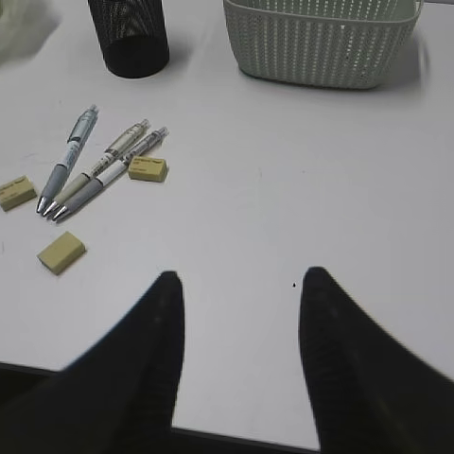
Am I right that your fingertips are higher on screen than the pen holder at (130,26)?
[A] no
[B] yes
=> [A] no
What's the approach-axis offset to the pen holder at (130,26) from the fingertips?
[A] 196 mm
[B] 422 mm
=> [B] 422 mm
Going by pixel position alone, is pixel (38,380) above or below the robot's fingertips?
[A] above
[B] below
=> [B] below
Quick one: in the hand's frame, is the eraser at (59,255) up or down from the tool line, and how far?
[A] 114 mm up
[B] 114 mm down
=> [B] 114 mm down
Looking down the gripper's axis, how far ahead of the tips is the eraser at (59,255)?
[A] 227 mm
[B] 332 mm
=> [A] 227 mm
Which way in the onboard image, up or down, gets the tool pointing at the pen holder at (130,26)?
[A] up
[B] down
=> [A] up
